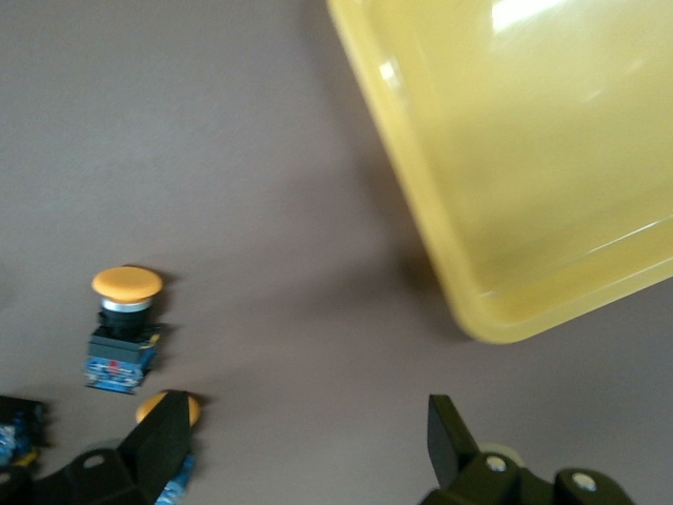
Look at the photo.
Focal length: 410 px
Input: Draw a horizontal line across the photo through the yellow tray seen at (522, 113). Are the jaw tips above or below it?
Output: below
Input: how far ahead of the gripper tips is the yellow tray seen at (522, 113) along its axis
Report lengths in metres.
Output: 0.109 m
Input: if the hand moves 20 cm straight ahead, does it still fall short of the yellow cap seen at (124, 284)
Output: no
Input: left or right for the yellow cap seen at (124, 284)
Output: left
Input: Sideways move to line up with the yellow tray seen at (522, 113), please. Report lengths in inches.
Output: 5.0 in to the right
